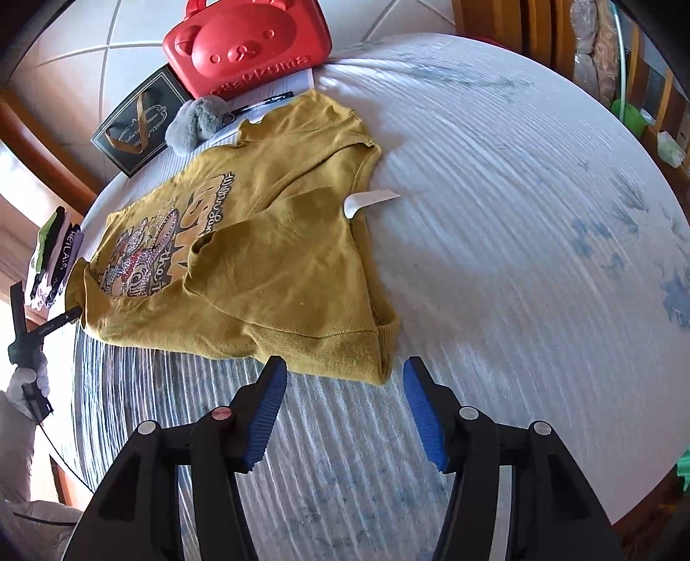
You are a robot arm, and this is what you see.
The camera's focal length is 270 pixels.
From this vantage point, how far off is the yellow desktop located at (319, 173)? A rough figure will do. not in frame
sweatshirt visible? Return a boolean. true
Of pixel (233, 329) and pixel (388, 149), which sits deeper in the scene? pixel (388, 149)
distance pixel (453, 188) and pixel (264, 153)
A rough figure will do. 21 centimeters
